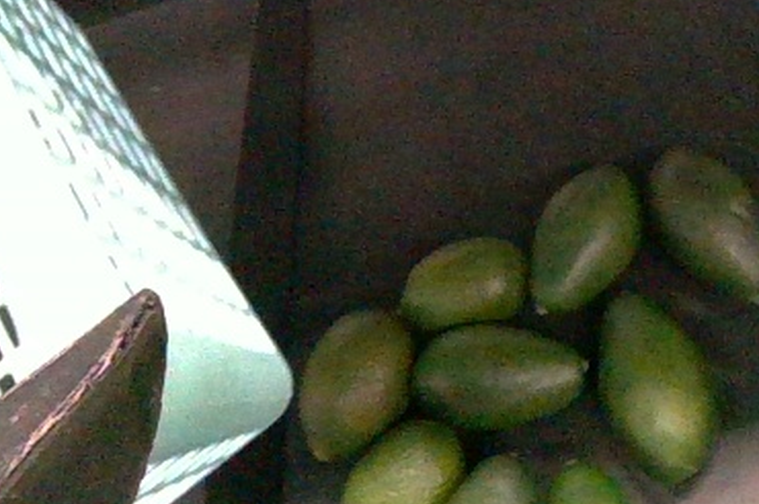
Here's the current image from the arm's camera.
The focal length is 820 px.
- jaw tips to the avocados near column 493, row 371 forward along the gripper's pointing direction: 0.251 metres.
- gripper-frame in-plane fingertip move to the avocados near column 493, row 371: Right 0.024 metres, down 0.265 metres.
